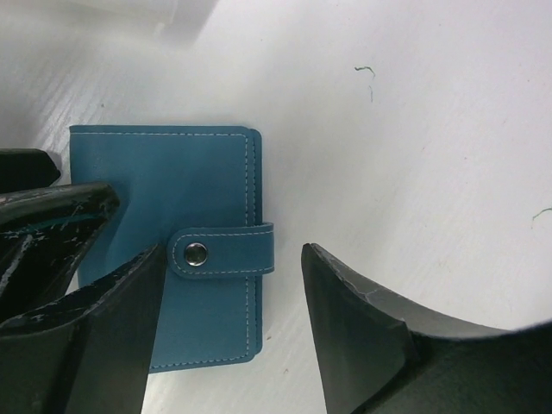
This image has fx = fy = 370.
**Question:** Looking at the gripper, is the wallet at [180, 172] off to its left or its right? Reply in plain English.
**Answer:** Left!

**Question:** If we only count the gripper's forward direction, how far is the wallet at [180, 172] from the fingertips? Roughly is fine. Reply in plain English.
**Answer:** About 1 in.

